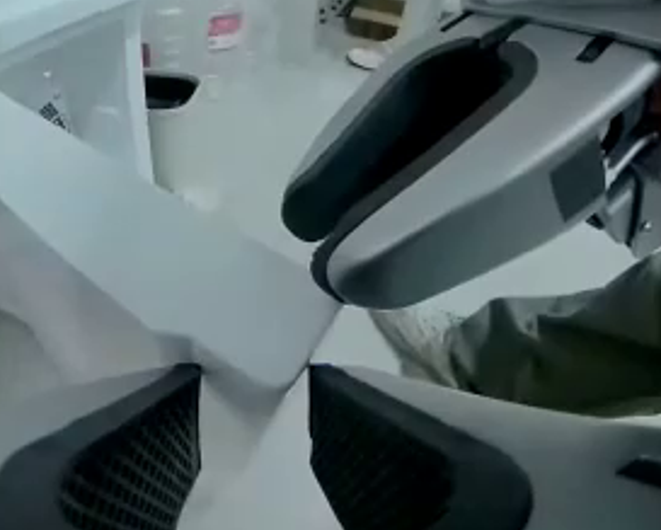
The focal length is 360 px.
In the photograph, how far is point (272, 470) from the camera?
1.427ft

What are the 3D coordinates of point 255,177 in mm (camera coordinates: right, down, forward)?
(-161, -188, 764)

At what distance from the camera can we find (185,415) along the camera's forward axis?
10.3 cm

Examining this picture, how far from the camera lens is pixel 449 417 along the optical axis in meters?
0.083

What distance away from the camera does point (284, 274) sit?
0.126 meters

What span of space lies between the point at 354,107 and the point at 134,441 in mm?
133

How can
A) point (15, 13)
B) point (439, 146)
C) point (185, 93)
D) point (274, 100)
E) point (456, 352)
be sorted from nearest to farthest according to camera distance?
1. point (439, 146)
2. point (15, 13)
3. point (456, 352)
4. point (185, 93)
5. point (274, 100)

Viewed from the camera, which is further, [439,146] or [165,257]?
[165,257]

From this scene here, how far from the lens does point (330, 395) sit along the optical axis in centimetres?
10.7

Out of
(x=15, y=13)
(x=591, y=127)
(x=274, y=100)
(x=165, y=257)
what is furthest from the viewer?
(x=274, y=100)

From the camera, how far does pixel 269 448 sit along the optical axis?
1.479 feet

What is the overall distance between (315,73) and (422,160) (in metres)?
1.347

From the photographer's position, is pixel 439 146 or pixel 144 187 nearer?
pixel 439 146

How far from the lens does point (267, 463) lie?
438 mm

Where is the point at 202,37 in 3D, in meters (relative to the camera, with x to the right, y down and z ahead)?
(-0.278, -0.511, 0.680)

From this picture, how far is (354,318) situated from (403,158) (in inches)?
19.17

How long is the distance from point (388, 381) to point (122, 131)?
525mm

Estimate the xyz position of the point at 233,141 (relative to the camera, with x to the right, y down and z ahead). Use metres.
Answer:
(-0.233, -0.301, 0.834)

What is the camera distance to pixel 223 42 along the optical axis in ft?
2.795

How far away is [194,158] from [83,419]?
775 mm

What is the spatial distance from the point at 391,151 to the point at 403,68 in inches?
1.30

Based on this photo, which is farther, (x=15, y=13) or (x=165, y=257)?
(x=15, y=13)

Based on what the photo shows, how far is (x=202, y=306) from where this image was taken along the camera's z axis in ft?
0.370
